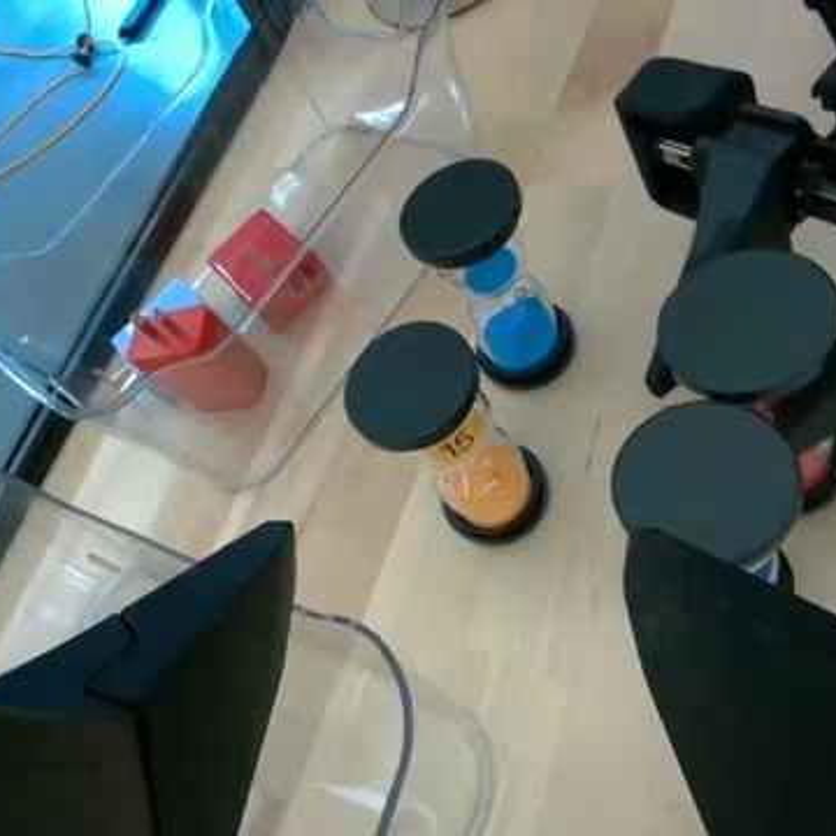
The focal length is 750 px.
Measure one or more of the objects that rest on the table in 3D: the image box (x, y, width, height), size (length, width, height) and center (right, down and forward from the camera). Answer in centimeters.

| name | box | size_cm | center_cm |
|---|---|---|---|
| orange sand timer | [344, 323, 204, 220] | [4.4, 4.2, 9.9] | [1.6, 1.2, 28.7] |

